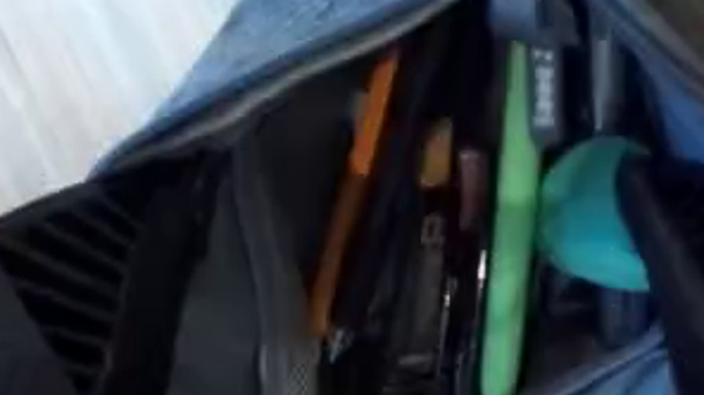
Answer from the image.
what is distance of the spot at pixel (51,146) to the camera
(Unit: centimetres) about 31.8 cm
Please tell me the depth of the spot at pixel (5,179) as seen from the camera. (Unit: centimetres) about 33.1 cm
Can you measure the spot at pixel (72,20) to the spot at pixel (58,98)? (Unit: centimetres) about 2.9 cm
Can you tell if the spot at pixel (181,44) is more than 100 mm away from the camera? yes
